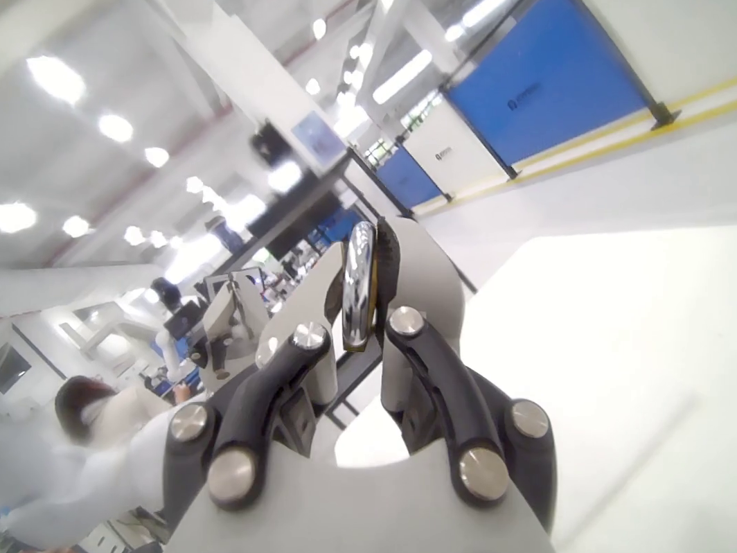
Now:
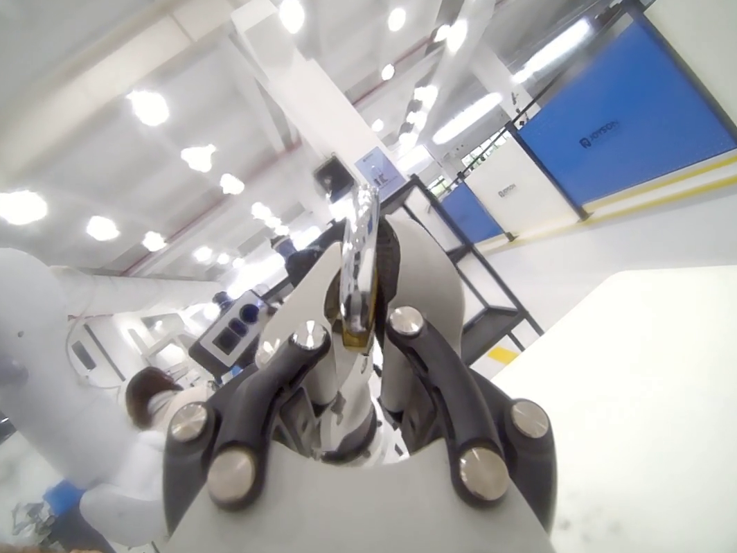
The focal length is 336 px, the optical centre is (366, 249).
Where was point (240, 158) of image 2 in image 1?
[164, 127]
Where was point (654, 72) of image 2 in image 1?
[574, 34]
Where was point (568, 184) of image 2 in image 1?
[498, 145]
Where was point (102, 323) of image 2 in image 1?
[30, 320]
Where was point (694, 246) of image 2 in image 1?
[606, 199]
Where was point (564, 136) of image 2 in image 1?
[495, 98]
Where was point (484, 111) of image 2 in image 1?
[419, 69]
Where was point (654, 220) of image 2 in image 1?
[574, 176]
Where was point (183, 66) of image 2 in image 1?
[87, 27]
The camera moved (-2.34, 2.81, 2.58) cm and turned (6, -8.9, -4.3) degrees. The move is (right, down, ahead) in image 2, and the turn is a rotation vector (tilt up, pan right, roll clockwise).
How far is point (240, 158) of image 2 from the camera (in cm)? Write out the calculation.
In image 1: (164, 127)
Lens distortion: small
With the camera's turn undone = (164, 127) rotated by (-6, 8.9, 4.3) degrees = (242, 161)
Parallax in y = 161 − 158 = 3 px, too small to triangulate
Depth ≈ 527.7 cm
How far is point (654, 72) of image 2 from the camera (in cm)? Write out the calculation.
In image 1: (574, 34)
Lens distortion: too large to triangulate
Depth ≈ 179.8 cm
